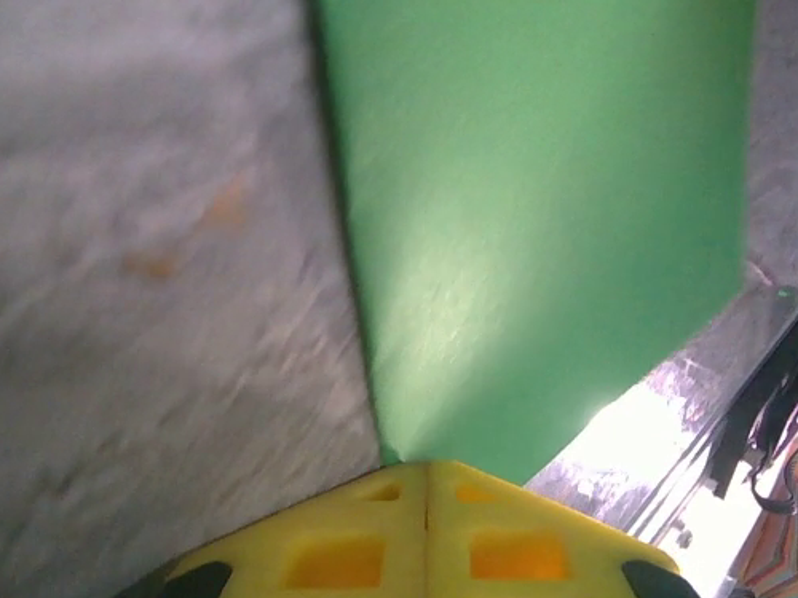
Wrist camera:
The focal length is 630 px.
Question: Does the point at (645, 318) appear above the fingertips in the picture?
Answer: Yes.

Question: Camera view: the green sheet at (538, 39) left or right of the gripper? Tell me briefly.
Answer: The answer is right.

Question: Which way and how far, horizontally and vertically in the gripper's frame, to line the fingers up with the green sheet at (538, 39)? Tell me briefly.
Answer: Move 14 millimeters right and 63 millimeters up.

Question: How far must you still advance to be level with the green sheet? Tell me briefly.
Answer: 12 millimeters in the pointing direction.

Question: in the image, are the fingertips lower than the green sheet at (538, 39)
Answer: Yes.

